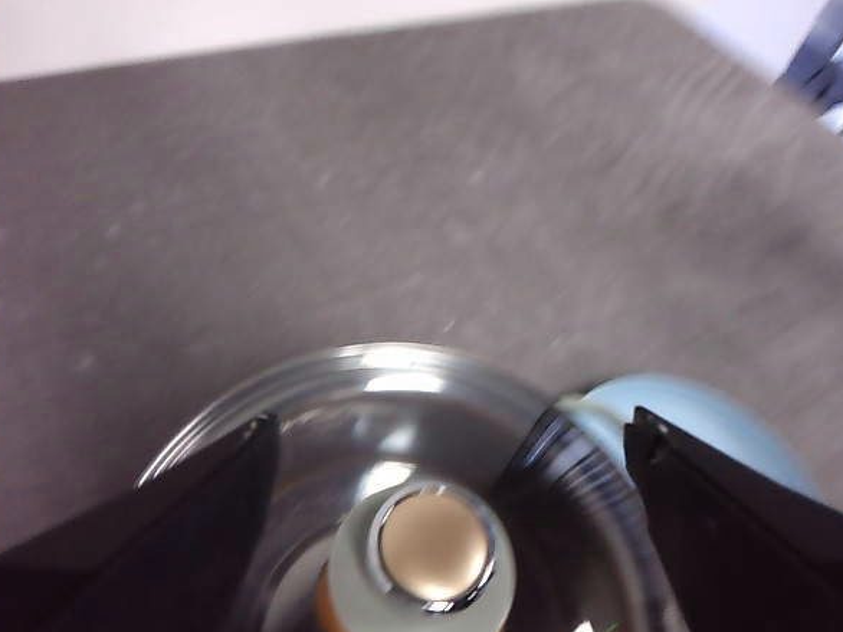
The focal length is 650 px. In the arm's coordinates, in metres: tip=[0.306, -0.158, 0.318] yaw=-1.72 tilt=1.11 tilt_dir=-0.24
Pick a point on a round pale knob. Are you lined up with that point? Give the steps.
Round pale knob: pixel (435, 549)
Spot straight below the gripper: (392, 617)
Gap right in the picture ≈ 0.013 m
Gap up in the picture ≈ 0.020 m
Picture right, in the arm's axes = (cos(yaw), sin(yaw)) = (cos(-1.72), sin(-1.72)) = (-0.149, -0.989)
Picture up, in the arm's axes = (-sin(yaw), cos(yaw)) = (0.989, -0.149)
Move = gap right × picture right + gap up × picture up = 0.013 × (-0.149, -0.989) + 0.020 × (0.989, -0.149) = (0.018, -0.016) m
Goal = tip + move = (0.306, -0.158) + (0.018, -0.016) = (0.324, -0.174) m
Length of the move = √(0.018² + (-0.016)²) = 0.024 m
Lined up (within 0.02 m)? 0.024 ≥ 0.02, so no
